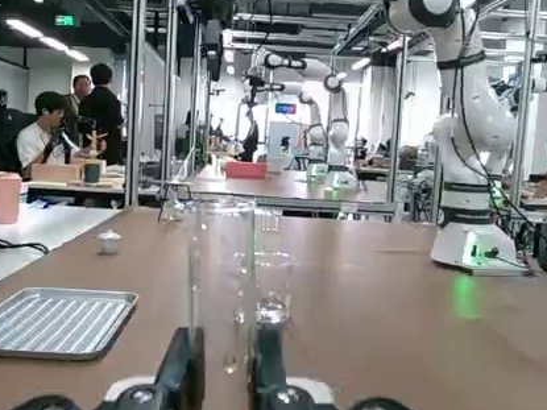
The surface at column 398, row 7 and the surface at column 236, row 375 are 115 centimetres apart.
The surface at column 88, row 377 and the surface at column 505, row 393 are 49 centimetres apart.
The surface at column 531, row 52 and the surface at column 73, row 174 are 256 centimetres apart.
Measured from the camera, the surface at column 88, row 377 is 58 centimetres away.
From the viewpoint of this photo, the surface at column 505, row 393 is 62 centimetres away.
